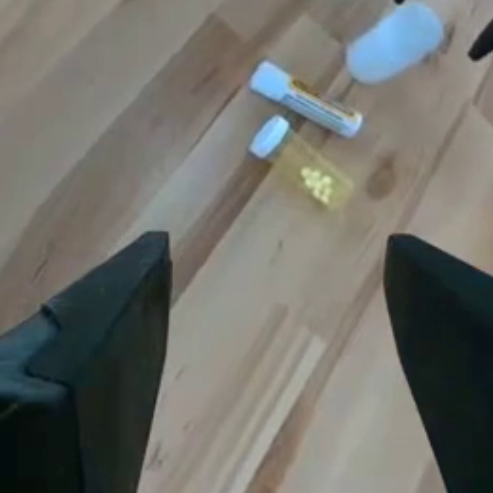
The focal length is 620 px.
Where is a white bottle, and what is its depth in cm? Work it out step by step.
Position in the image: (404, 38)
Edge pixels: (353, 77), (434, 14)
Size in pixels = sqrt((434 - 353)^2 + (77 - 14)^2) = 103 px
Actual size ≈ 6.6 cm
Depth = focal length * actual size / size in pixels = 620 * 6.6 / 103 = 39.7 cm
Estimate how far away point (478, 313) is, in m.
0.07
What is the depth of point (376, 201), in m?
0.39
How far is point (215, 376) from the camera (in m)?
0.33
